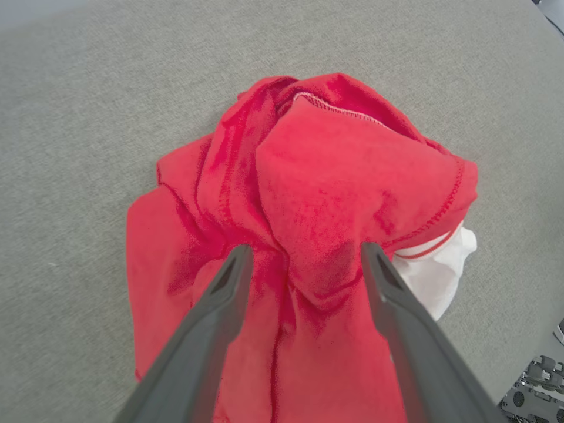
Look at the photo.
3D dist pixel 418,368 to pixel 330,93 (cm) = 14.0
true distance pixel 20,28 to pixel 479,198 (cm) = 41.2
measured depth of pixel 20,28 (cm) = 23.2
nearer item, pixel 418,368 vs pixel 73,58 = pixel 418,368
distance from camera to pixel 384,114 (cm) = 15.6
camera depth of pixel 237,88 (cm) = 23.4
